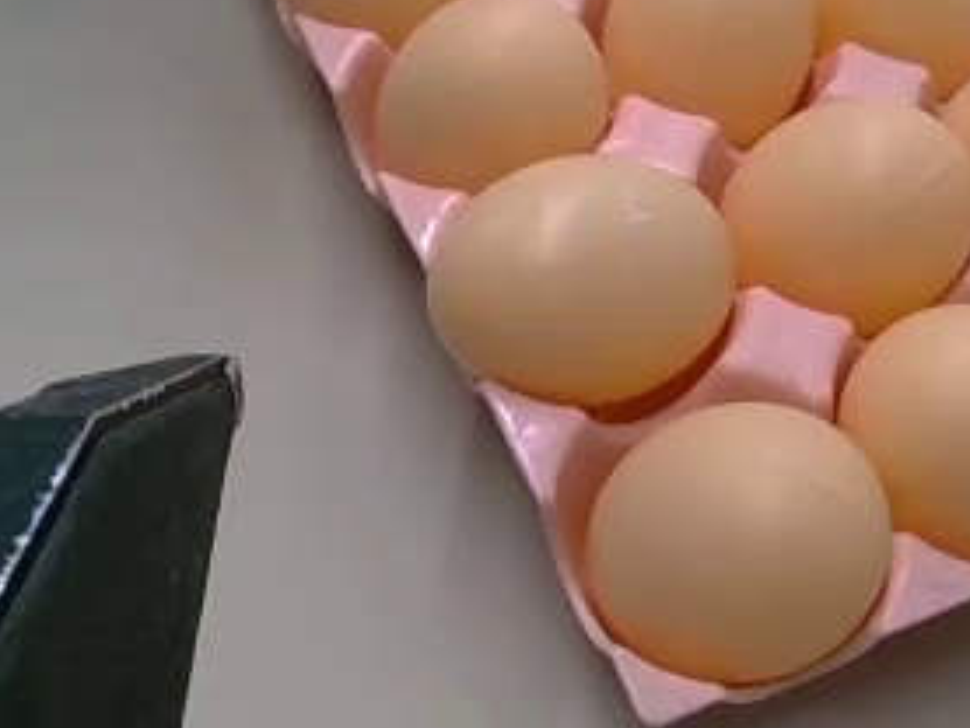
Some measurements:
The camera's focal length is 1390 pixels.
Query: Say the depth of the egg seen at 737,537.
(1) 4.5 inches
(2) 12.2 inches
(3) 7.4 inches
(4) 20.2 inches
Result: (3)
Query: need width of the egg seen at 737,537
(1) 0.9 inches
(2) 1.7 inches
Result: (2)
